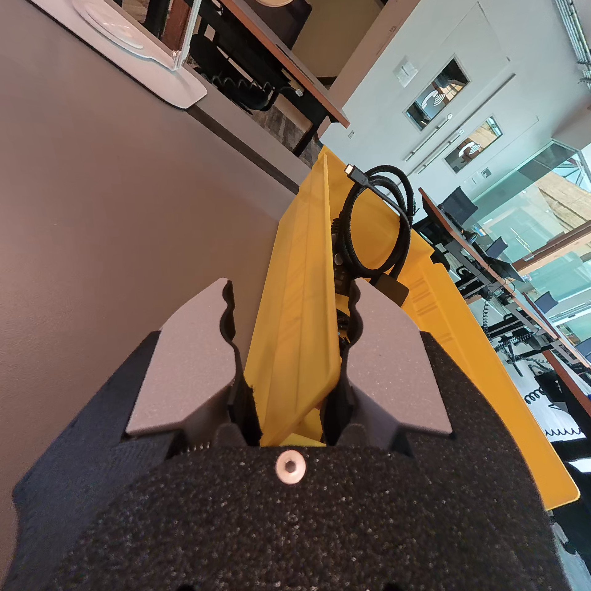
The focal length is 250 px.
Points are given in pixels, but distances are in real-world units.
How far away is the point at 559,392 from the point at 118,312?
173.9 cm

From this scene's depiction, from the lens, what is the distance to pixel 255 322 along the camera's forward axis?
20.6 cm

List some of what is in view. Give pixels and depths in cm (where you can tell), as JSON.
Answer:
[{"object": "yellow bin", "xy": [297, 319], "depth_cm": 12.7}, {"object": "coiled black hdmi cable", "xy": [377, 230]}]

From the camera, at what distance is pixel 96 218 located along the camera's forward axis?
0.168 m

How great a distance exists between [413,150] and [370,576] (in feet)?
17.225

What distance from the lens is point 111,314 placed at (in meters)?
0.141

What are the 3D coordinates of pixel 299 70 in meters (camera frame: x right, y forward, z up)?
(0.021, 1.246, 1.129)

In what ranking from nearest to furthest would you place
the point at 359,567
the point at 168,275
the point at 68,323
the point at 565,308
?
the point at 359,567, the point at 68,323, the point at 168,275, the point at 565,308

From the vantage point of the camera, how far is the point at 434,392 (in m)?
0.069

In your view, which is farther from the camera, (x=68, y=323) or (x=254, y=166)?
(x=254, y=166)

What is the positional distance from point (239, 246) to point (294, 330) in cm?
15.2

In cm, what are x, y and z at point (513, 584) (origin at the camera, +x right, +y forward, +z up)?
(3.3, 3.7, -4.3)

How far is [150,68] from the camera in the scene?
13.18 inches

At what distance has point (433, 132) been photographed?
13.193 feet

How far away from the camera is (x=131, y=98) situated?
274 millimetres

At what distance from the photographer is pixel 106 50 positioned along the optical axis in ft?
0.945

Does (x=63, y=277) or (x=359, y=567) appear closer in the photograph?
(x=359, y=567)

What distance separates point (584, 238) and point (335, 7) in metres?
5.307
